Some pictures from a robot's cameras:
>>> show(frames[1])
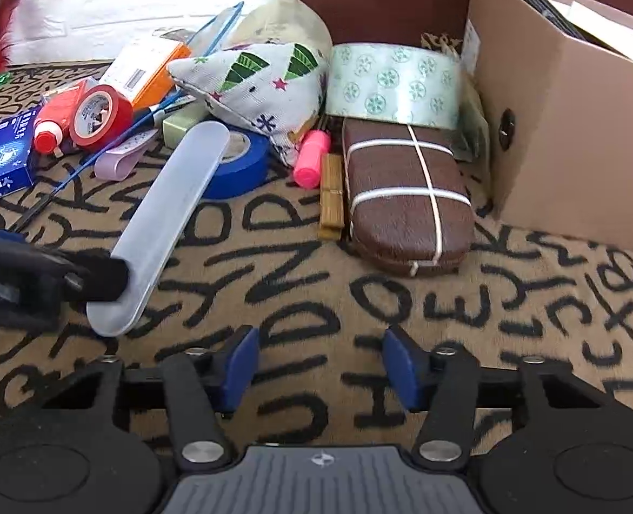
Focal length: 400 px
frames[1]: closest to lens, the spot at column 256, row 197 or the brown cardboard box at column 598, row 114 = the brown cardboard box at column 598, row 114
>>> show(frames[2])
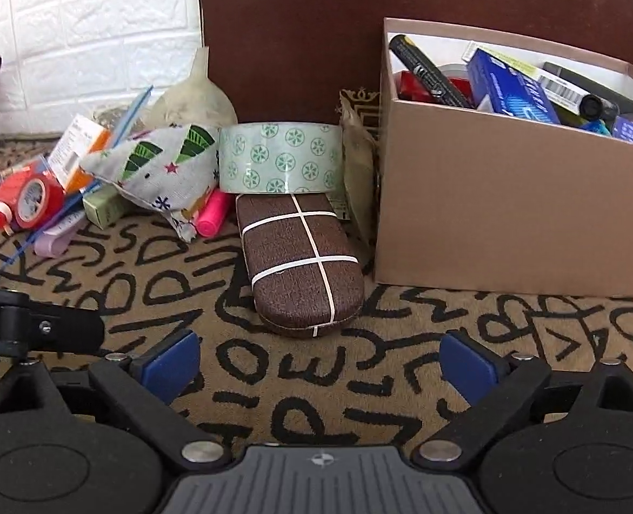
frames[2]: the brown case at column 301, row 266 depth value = 21.7cm
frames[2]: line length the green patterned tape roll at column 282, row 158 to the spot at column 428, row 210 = 10.0cm
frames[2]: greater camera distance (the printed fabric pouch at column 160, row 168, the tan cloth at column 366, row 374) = the printed fabric pouch
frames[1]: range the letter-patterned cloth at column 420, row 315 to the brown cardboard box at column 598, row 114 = 13.6cm
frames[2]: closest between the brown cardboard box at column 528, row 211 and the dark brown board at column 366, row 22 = the brown cardboard box
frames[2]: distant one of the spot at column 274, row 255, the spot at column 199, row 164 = the spot at column 199, row 164
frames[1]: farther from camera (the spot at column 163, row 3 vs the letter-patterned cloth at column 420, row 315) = the spot at column 163, row 3
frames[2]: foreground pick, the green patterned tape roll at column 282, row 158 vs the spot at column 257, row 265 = the spot at column 257, row 265
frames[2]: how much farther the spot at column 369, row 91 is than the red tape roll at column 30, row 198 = 14.6cm
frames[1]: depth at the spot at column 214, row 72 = 22.2cm
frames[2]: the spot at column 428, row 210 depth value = 21.1cm
